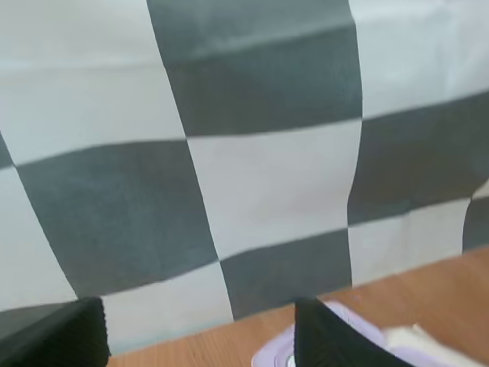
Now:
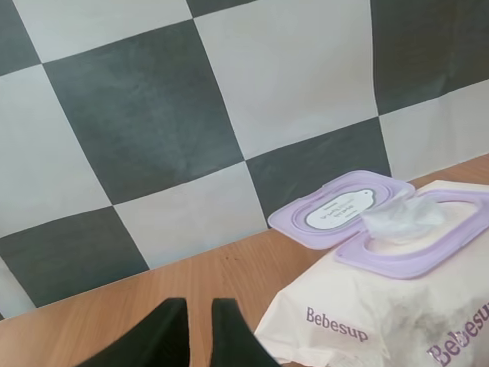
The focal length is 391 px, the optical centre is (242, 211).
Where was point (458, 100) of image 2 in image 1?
[417, 218]
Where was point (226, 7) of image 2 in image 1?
[222, 132]
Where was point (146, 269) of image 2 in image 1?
[108, 355]
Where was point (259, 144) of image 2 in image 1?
[233, 243]
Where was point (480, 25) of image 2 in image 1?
[446, 166]
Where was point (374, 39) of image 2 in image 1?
[356, 170]
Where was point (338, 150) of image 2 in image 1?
[307, 254]
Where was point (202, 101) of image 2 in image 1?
[184, 209]
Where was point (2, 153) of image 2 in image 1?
out of view
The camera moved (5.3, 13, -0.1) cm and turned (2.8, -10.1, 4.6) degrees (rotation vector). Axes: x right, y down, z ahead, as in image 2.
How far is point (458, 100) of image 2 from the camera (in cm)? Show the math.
In image 1: (417, 218)
Lens distortion: small
With the camera's turn undone = (417, 218) rotated by (-2.8, 10.1, -4.6) degrees = (509, 220)
Shift in y = 220 - 100 = 120 px
Pixels from centre = 220 - 211 = 9 px
Depth = (focal length × move down - pixels from centre × move ahead) / shift = (391 × 13 - 9 × (-0.1)) / 120 = (5083 - (-0.9)) / 120 = 5083.9 / 120 = 42.4 cm
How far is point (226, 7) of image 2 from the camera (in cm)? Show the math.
In image 1: (222, 132)
Lens distortion: small
With the camera's turn undone = (222, 132) rotated by (-2.8, 10.1, -4.6) degrees = (285, 150)
Shift in y = 150 - 7 = 143 px
Pixels from centre = 150 - 211 = -61 px
Depth = (focal length × move down - pixels from centre × move ahead) / shift = (391 × 13 - (-61) × (-0.1)) / 143 = (5083 - 6.1) / 143 = 5076.9 / 143 = 35.5 cm
